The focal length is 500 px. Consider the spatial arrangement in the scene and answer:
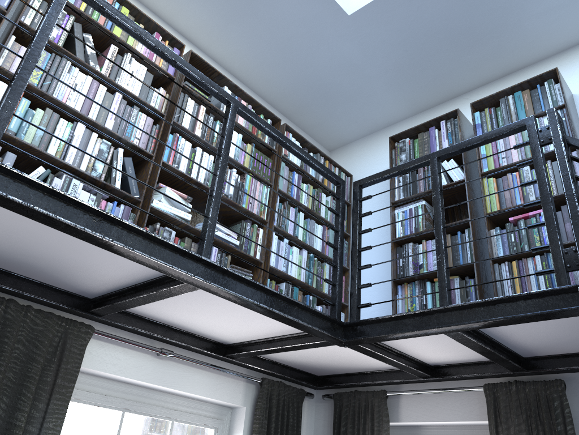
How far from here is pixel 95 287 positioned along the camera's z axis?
2.30 metres

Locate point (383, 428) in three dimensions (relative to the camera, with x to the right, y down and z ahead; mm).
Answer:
(564, 1391, 3021)

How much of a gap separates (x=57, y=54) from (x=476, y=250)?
252cm

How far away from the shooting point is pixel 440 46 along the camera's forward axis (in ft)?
11.4

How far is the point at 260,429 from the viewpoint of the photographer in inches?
117

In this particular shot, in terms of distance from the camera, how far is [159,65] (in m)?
2.98

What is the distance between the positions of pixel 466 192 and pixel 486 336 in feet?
3.34

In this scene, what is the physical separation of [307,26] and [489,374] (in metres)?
2.45

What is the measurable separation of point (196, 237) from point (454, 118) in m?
2.29

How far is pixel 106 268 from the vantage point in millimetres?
2075

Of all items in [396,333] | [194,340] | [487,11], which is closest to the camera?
[396,333]

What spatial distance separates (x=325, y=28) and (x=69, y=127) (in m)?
1.84

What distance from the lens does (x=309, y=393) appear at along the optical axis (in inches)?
134

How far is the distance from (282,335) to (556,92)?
2171 millimetres

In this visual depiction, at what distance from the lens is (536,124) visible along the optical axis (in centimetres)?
228

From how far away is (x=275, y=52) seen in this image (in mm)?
3666

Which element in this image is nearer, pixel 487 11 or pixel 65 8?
pixel 65 8

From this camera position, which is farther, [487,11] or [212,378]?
[487,11]

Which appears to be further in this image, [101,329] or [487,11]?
[487,11]

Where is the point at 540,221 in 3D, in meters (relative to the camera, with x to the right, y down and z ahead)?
(1.38, 0.13, 2.76)

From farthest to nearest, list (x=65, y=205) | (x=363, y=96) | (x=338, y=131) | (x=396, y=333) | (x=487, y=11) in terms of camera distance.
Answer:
(x=338, y=131) → (x=363, y=96) → (x=487, y=11) → (x=396, y=333) → (x=65, y=205)

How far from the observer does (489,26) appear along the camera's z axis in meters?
3.30

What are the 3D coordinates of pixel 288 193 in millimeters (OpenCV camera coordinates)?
(-6, -24, 3572)
